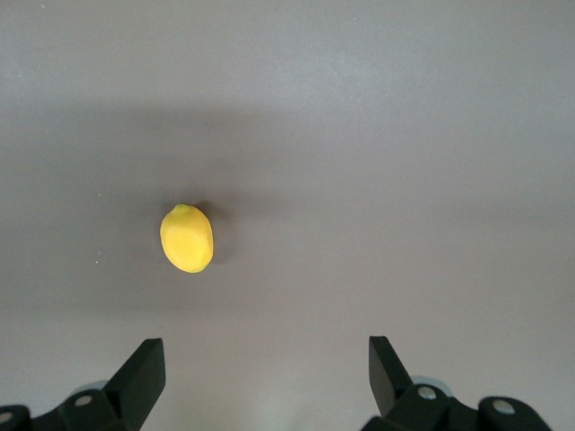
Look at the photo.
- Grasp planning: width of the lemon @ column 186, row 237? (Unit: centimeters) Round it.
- 6 centimeters
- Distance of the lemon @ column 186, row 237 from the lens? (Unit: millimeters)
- 419 millimeters
